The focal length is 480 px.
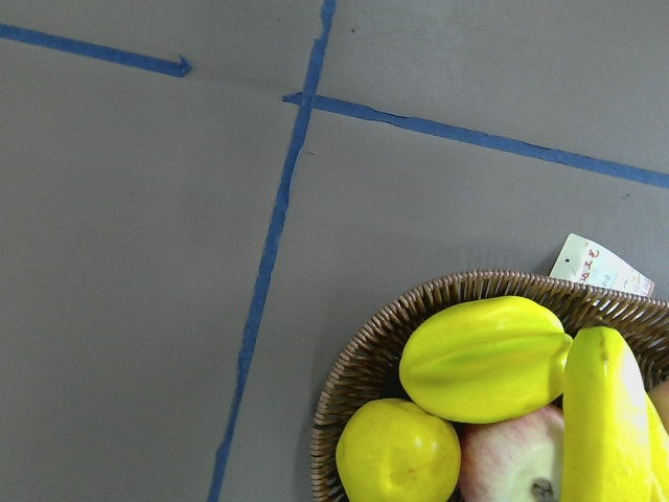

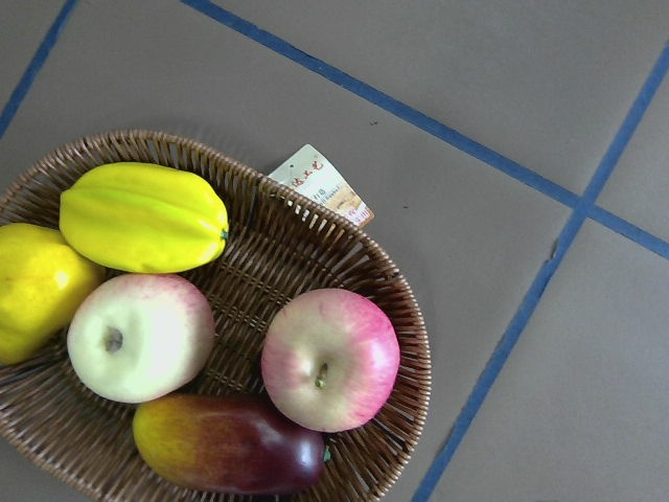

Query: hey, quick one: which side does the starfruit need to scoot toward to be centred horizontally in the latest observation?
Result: right
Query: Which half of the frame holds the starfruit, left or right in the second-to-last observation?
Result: right
